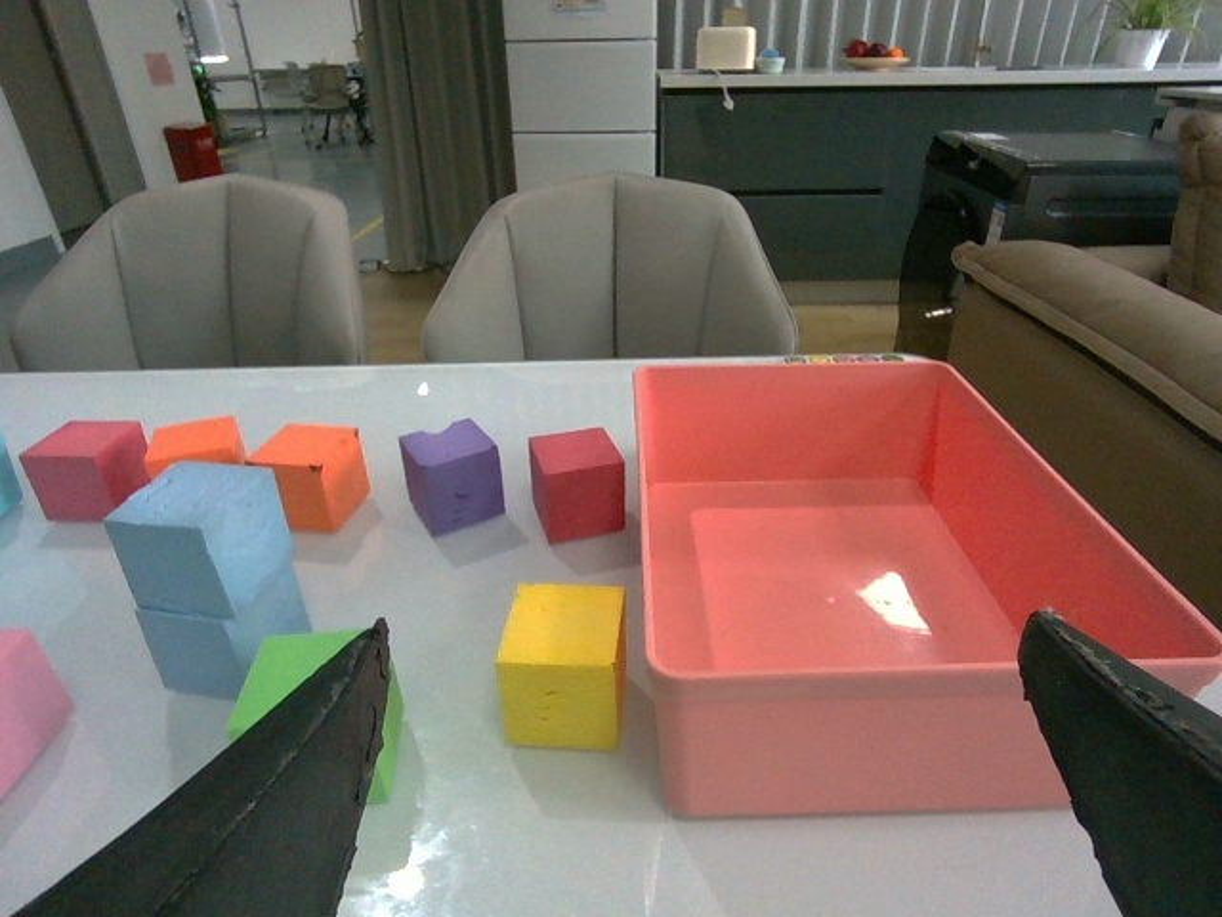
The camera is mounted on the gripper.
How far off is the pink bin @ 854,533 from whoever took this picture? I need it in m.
Looking through the camera, the pink bin @ 854,533 is about 0.566 metres away.
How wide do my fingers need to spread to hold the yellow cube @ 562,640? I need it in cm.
Edge to edge, the yellow cube @ 562,640 spans 6.2 centimetres.
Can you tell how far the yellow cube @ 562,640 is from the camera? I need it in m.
The yellow cube @ 562,640 is at a depth of 0.386 metres.
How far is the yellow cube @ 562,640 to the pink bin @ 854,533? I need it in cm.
Taking depth into account, the yellow cube @ 562,640 and the pink bin @ 854,533 are 27.5 centimetres apart.
